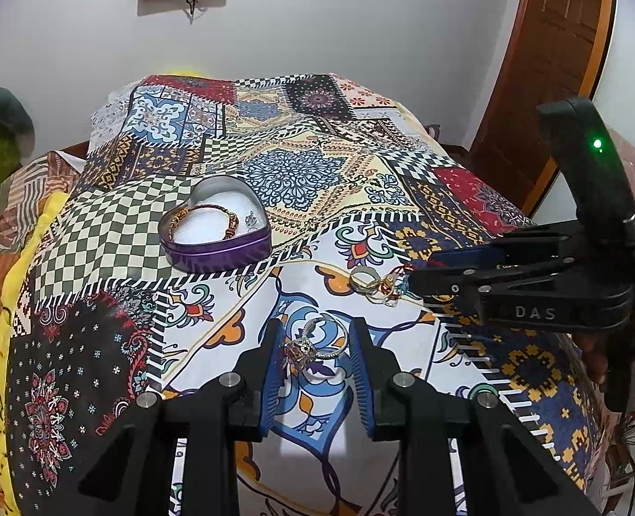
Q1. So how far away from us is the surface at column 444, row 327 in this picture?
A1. approx. 0.162 m

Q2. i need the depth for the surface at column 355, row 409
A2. approx. 0.121 m

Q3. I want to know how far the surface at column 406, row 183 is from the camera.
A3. approx. 0.304 m

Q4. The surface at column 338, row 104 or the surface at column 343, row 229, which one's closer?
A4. the surface at column 343, row 229

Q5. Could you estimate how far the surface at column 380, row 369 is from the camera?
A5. approx. 0.086 m

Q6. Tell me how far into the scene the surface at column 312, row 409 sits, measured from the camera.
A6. approx. 0.124 m

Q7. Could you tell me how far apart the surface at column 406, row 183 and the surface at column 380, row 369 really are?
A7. approx. 0.264 m

